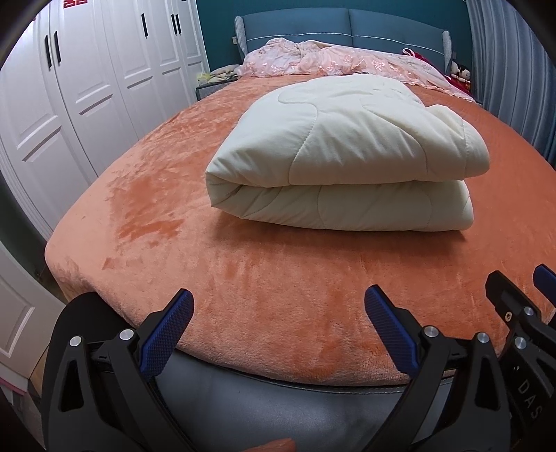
Out of the bed @ x=263, y=271 and the cream quilt @ x=347, y=153, closest to the camera is the cream quilt.
Out of the surface at x=163, y=96 and the surface at x=331, y=400, closest to the camera is the surface at x=331, y=400.
Out of the surface at x=287, y=230 and the surface at x=407, y=289, closest to the camera is the surface at x=407, y=289.
Out of the surface at x=439, y=287 and the surface at x=205, y=243, closest to the camera is the surface at x=439, y=287.
The segment joining the cream quilt @ x=347, y=153 and the bed @ x=263, y=271 has a length of 115 millimeters.
The surface at x=424, y=330 sits 62 millimeters from the camera.
Measured in 3D, the distance from the surface at x=439, y=287 to the surface at x=287, y=230 is 159 millimeters.
